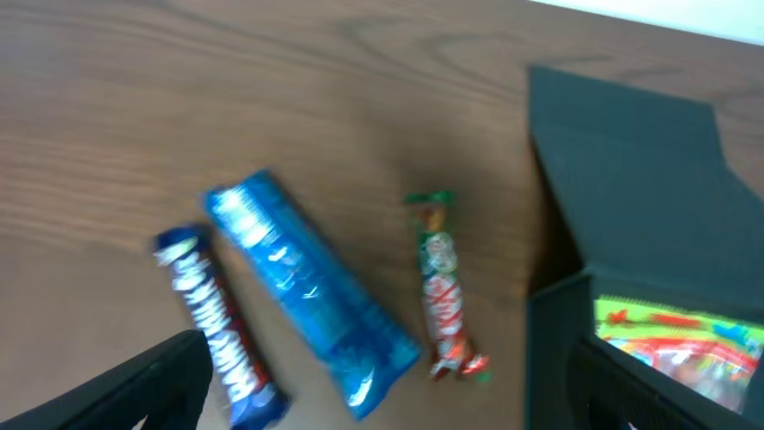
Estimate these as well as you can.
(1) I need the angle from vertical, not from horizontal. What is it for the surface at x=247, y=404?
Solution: 78 degrees
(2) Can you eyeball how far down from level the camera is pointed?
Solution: 66 degrees
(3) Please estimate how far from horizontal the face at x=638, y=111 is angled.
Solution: 1 degree
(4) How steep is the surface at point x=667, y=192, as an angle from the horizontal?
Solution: 27 degrees
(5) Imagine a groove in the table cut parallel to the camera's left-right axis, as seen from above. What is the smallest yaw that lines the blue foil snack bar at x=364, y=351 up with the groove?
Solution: 47 degrees
